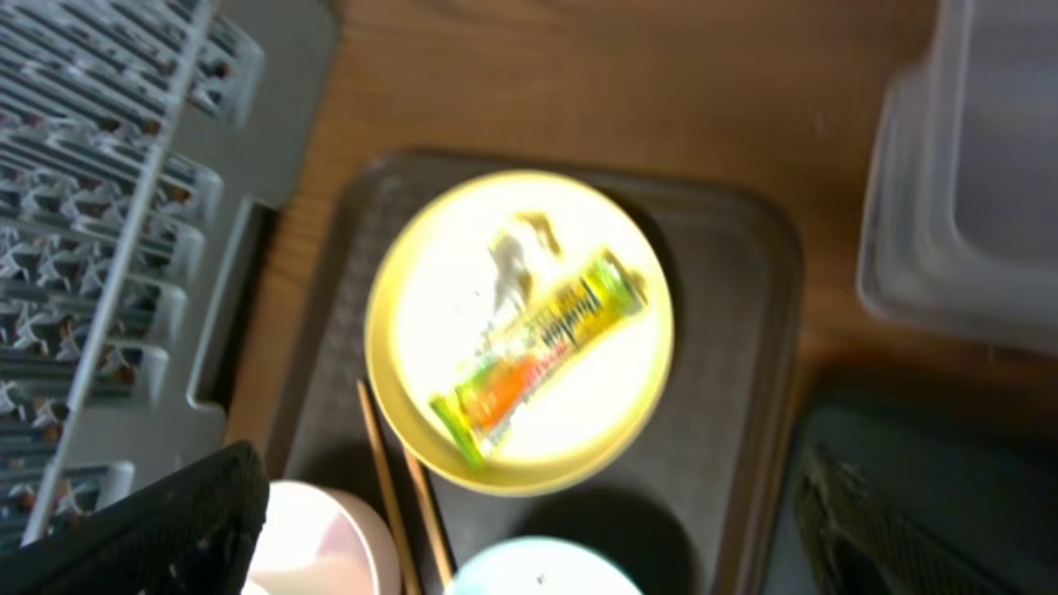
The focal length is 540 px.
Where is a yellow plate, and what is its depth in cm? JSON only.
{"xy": [586, 415], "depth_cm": 30.2}
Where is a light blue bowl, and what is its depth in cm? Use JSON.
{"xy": [531, 564], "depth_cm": 28.7}
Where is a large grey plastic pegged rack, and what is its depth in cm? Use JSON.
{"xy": [96, 108], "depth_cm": 45.2}
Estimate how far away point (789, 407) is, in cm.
27.8
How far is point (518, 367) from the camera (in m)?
0.313
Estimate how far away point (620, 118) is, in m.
0.342
